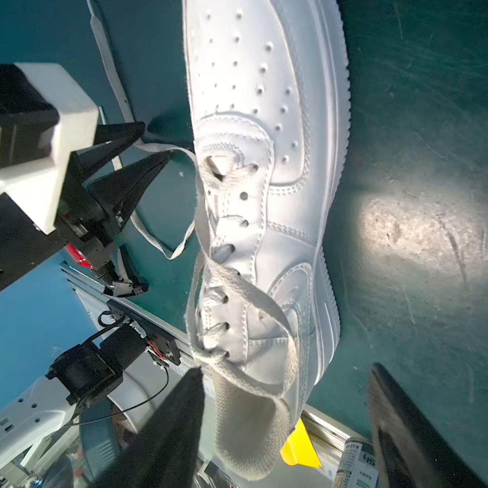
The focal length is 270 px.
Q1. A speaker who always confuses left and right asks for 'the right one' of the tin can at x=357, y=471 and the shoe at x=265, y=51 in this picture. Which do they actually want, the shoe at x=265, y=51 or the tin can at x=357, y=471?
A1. The shoe.

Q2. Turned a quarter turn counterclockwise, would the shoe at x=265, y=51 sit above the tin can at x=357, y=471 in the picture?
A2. No.

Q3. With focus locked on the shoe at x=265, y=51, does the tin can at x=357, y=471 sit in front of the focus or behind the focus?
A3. Behind the focus.

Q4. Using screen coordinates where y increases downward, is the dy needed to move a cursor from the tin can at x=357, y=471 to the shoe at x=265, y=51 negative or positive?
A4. Negative.

